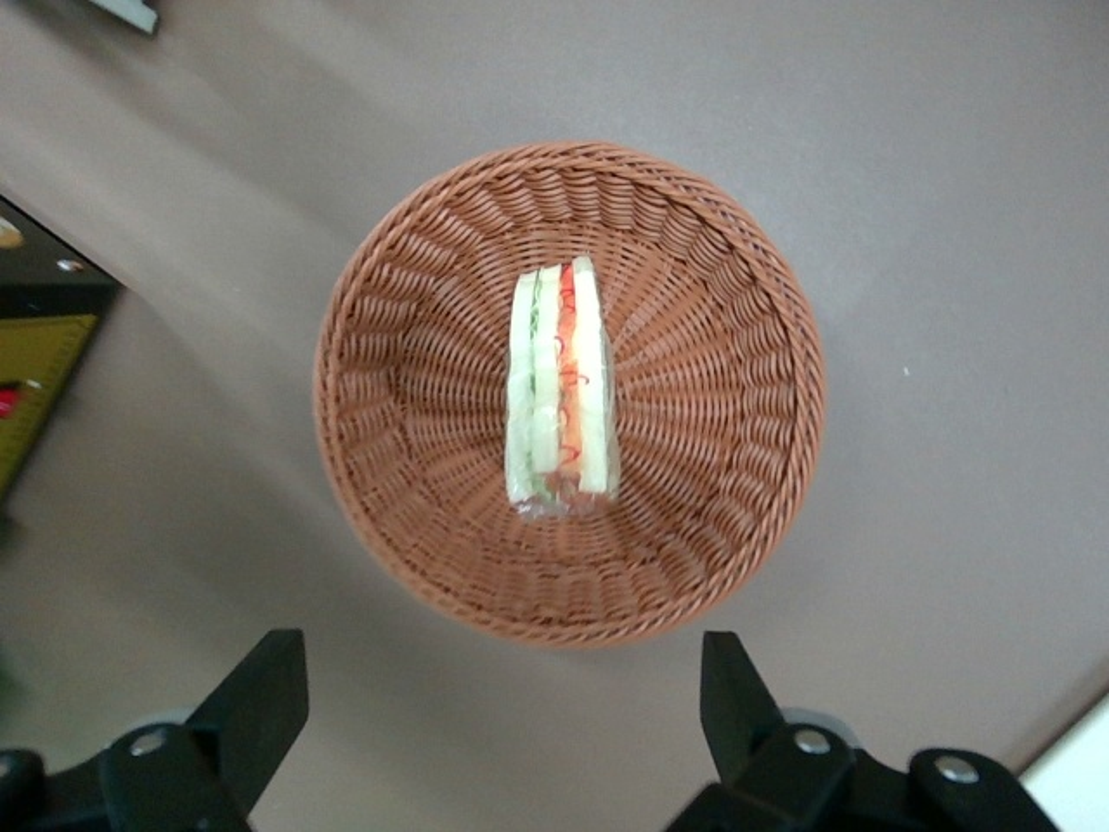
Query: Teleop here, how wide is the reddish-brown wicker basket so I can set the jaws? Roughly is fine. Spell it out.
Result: Twenty-nine centimetres.
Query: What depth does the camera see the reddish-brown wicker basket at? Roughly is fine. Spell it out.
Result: Forty-two centimetres.
